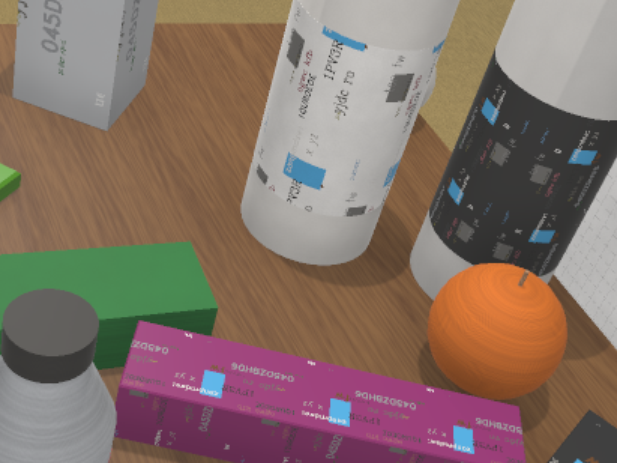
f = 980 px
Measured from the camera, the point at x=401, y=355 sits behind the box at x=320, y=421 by 4.1 in.
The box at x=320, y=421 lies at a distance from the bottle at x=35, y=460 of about 6.8 in.
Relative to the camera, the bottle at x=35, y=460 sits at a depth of 12.8 in.
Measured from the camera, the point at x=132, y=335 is 19.7 in away.
